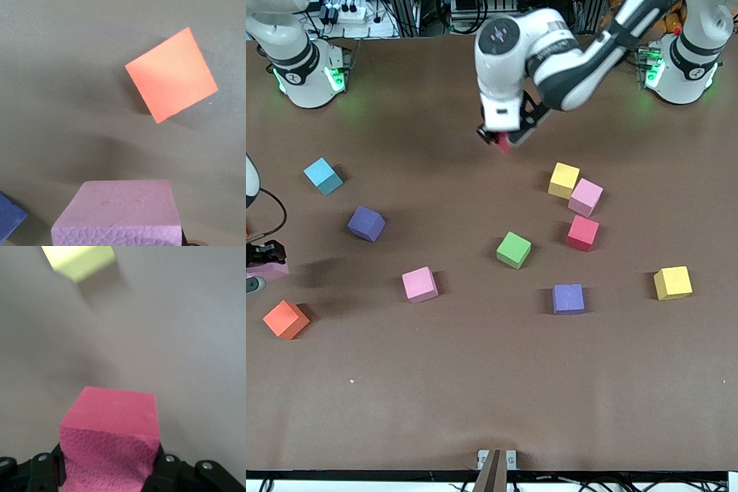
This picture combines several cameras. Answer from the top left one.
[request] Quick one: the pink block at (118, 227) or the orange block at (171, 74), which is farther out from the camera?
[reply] the orange block
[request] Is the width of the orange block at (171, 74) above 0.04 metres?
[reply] yes
